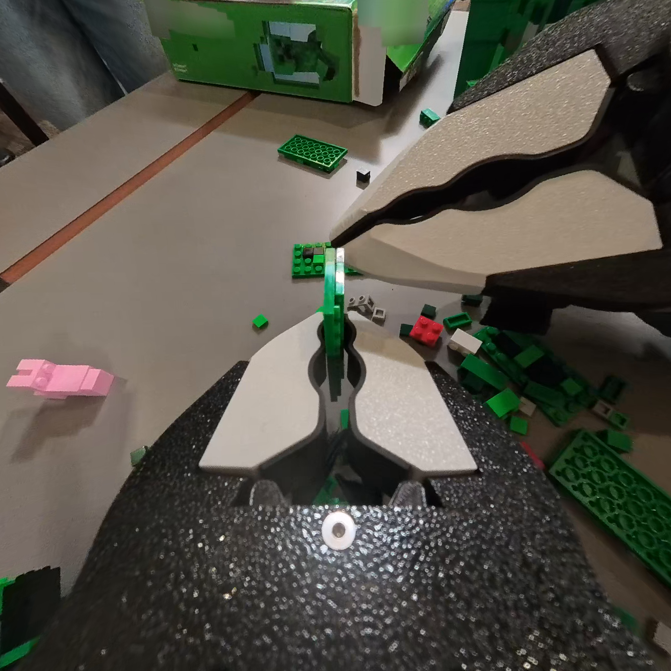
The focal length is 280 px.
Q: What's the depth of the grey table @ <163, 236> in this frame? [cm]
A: 24.0cm.
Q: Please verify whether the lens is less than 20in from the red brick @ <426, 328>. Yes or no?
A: Yes.
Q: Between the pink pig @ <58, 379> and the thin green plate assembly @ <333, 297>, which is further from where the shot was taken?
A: The pink pig.
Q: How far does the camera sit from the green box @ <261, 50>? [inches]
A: 12.5in.
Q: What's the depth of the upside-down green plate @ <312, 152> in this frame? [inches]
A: 10.9in.
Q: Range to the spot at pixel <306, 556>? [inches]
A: 1.8in.
